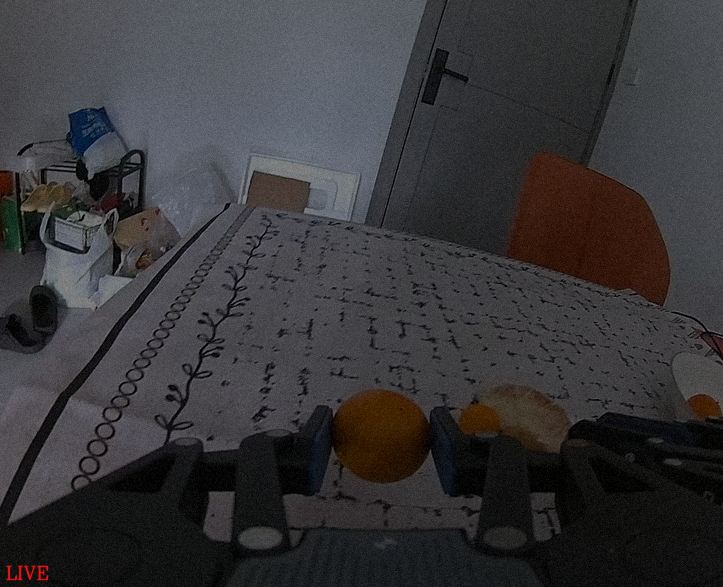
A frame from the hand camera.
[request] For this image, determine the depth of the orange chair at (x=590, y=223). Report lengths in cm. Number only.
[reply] 80.7
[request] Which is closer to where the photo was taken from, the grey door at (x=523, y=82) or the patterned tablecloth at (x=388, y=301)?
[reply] patterned tablecloth
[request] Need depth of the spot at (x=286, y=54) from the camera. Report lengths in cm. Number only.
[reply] 142.3
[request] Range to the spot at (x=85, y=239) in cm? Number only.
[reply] 125.6
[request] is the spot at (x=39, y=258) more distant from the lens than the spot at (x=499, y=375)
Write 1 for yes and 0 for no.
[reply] 1
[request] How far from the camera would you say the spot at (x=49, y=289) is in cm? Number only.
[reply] 125.5
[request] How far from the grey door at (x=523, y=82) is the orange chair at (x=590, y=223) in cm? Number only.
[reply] 98.4
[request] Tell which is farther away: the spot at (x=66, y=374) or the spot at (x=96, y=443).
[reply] spot at (x=66, y=374)
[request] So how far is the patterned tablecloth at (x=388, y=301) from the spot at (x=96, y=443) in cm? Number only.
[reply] 24.9
